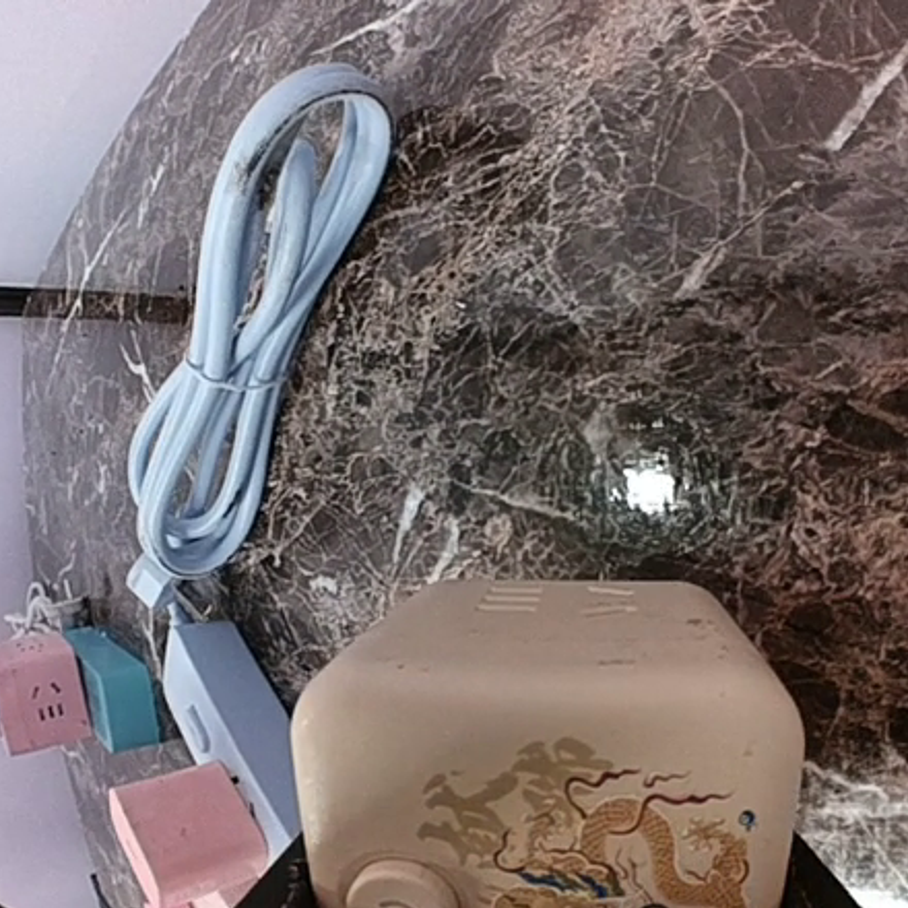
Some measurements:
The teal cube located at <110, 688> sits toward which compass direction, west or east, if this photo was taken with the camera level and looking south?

East

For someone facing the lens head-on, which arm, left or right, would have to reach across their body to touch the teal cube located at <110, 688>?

Left

